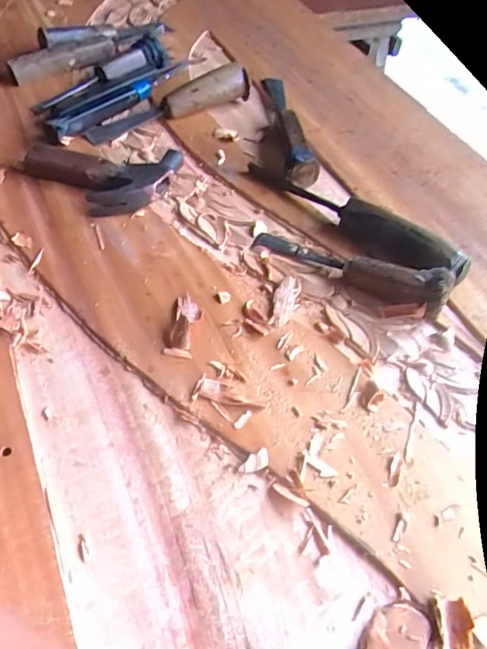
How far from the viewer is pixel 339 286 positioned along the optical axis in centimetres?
41.7

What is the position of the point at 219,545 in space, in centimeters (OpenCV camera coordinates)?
(-1.6, 14.3, 29.4)

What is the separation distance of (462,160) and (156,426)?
0.457 meters

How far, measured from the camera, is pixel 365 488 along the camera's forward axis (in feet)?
1.037

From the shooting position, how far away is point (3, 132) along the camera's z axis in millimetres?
504

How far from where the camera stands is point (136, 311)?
392 mm

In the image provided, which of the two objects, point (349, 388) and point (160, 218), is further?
point (160, 218)

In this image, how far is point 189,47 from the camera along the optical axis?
2.211 ft

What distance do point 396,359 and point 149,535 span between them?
23.1cm

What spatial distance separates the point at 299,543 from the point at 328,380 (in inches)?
4.77

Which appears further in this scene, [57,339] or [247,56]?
[247,56]

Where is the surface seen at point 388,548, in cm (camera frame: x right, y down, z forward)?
(9.3, 14.5, 29.6)

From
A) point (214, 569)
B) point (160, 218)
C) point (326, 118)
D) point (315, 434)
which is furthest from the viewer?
point (326, 118)

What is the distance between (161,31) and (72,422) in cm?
58.7

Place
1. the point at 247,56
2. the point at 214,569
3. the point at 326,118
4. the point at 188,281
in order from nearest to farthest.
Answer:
the point at 214,569 < the point at 188,281 < the point at 326,118 < the point at 247,56

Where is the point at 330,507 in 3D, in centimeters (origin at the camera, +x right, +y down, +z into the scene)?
(5.9, 12.4, 30.8)

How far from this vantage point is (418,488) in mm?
318

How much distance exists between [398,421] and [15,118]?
535 mm

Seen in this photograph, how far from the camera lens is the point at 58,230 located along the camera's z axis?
17.11 inches

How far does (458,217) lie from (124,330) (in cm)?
36.2

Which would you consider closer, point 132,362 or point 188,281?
point 132,362

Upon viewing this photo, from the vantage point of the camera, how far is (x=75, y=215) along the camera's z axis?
1.469ft

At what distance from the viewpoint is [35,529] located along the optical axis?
0.288 meters
